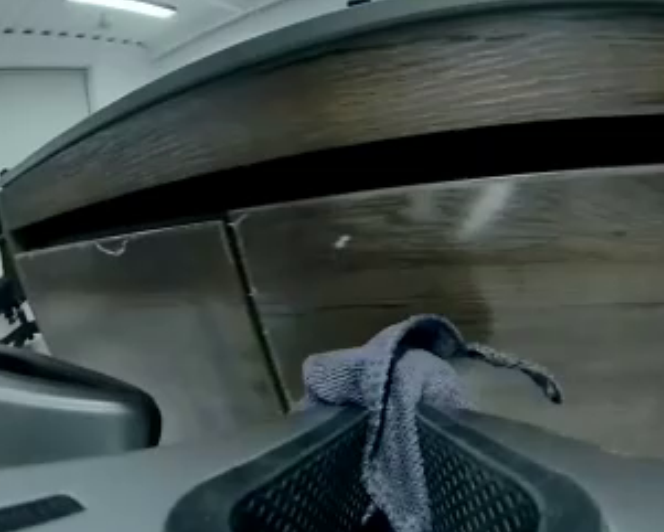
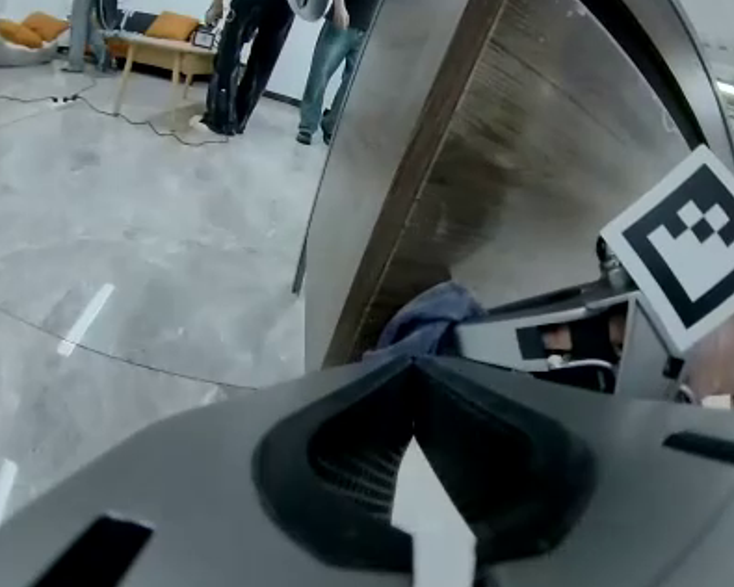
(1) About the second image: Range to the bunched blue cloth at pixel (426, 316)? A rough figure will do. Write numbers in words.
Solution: twenty-one centimetres
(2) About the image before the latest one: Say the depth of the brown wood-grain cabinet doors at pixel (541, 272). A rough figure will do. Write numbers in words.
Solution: fifteen centimetres
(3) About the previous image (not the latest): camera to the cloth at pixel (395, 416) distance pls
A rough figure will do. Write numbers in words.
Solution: ten centimetres
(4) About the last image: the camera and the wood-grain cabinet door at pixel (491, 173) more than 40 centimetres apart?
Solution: no
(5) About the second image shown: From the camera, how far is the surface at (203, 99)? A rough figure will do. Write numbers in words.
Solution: one hundred ninety-three centimetres
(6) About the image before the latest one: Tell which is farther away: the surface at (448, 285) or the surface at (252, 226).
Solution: the surface at (252, 226)
